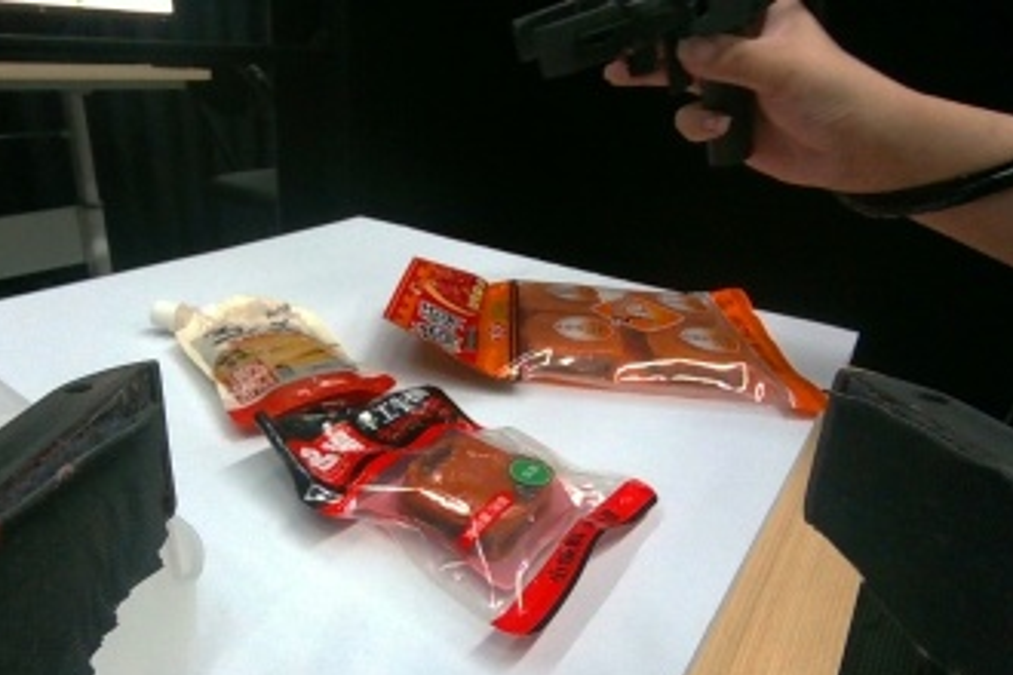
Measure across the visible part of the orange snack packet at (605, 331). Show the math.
True span ~ 25.3 cm
Edges: (389, 305), (782, 353)
Span in pixels = sqrt((782 - 389)**2 + (353 - 305)**2) = 396 px
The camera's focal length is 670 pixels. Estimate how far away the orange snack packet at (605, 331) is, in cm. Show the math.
Depth = focal length * true span / span in pixels = 670 * 25.3 / 396 = 42.8 cm
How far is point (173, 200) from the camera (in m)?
2.390
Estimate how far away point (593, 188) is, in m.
1.204
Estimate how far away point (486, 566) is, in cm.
24.4
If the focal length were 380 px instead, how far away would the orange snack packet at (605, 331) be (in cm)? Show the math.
Depth = focal length * true span / span in pixels = 380 * 25.3 / 396 = 24.3 cm
